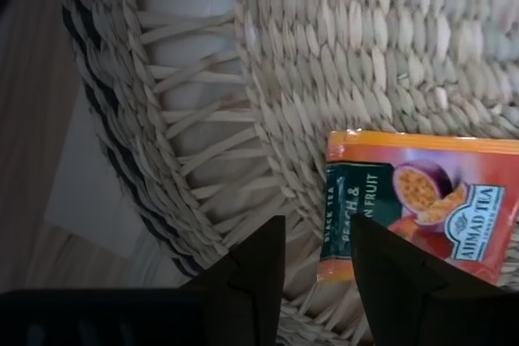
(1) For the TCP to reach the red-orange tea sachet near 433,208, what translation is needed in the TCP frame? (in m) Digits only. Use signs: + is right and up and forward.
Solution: [0.042, 0.005, 0.006]
